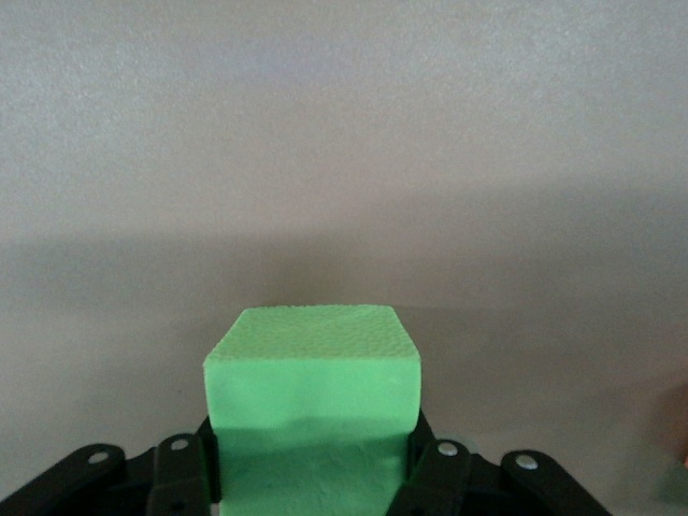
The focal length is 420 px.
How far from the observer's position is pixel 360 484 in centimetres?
12.4

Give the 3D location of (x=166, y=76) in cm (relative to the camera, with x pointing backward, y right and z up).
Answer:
(-14.4, -6.3, 6.5)

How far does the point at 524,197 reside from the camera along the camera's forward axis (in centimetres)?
15.7

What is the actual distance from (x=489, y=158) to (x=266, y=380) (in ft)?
0.362

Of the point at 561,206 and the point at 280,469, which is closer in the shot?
the point at 280,469

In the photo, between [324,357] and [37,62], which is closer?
[324,357]

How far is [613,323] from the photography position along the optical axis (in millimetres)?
171

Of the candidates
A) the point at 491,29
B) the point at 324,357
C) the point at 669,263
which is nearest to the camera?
the point at 324,357

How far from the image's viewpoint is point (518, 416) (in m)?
0.184

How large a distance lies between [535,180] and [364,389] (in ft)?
0.332

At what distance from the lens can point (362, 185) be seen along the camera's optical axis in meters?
0.155

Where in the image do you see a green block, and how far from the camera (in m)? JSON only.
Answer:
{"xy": [311, 414], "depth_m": 0.119}

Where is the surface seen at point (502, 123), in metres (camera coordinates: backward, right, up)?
(-0.151, 0.056, 0.051)

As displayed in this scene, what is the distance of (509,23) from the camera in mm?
141

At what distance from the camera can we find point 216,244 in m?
0.160

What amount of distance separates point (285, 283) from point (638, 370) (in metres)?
0.156

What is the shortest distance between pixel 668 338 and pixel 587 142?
0.093m

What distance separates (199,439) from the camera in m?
0.117
